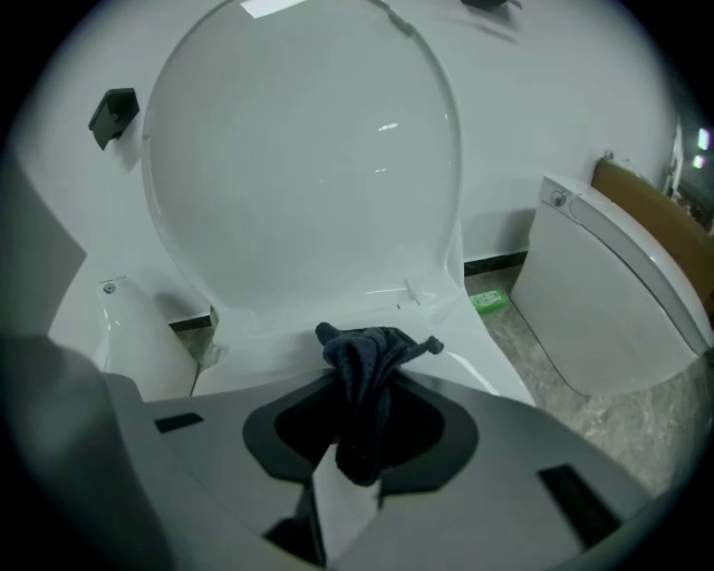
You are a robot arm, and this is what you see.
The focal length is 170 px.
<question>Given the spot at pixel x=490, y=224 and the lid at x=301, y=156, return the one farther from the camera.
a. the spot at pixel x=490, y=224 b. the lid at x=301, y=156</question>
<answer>a</answer>
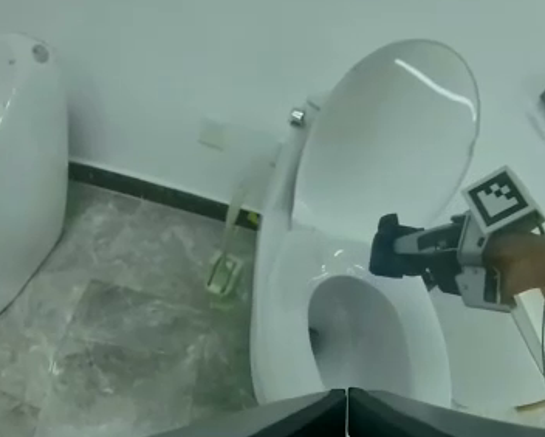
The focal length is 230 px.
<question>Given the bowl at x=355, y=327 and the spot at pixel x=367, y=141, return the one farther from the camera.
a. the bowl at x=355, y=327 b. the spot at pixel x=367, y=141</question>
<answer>a</answer>
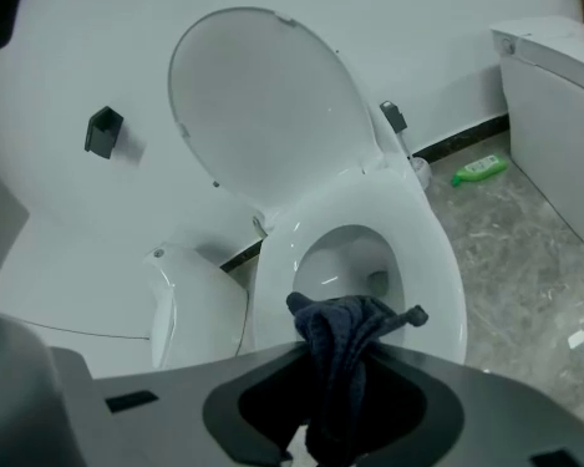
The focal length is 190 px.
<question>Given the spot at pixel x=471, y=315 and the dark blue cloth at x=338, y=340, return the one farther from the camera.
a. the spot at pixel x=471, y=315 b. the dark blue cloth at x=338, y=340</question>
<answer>a</answer>
